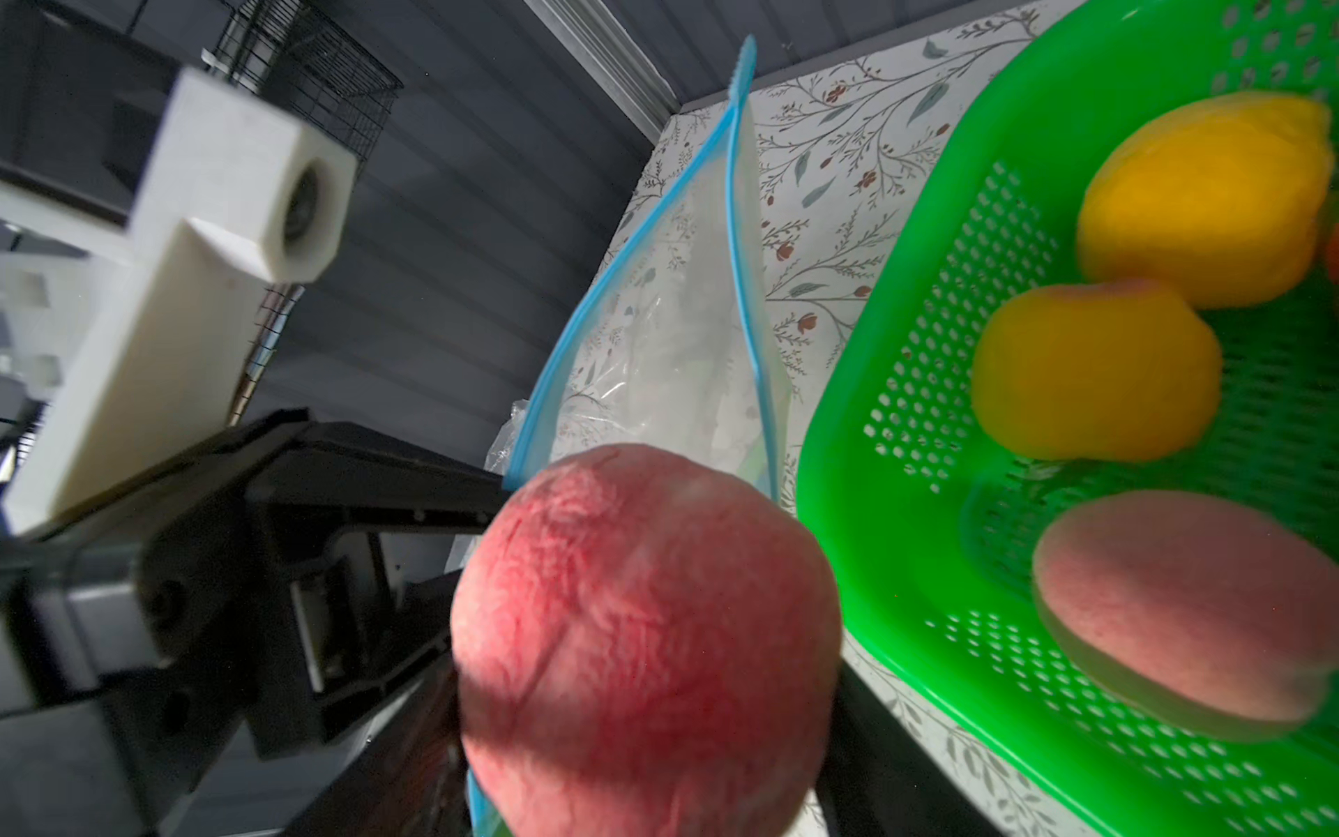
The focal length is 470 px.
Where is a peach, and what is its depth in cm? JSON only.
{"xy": [648, 614], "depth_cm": 6.8}
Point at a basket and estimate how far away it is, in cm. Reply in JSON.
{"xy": [927, 513], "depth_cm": 22.2}
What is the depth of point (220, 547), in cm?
8.4
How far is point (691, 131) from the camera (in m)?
0.558
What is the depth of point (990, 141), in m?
0.202
